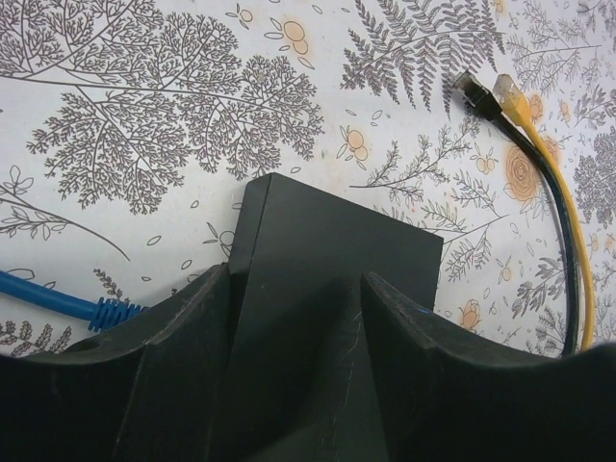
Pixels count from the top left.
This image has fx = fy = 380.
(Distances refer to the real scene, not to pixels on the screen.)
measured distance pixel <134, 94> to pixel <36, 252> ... 7 cm.
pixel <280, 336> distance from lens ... 14 cm.
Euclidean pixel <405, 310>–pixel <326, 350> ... 6 cm.
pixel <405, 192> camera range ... 21 cm.
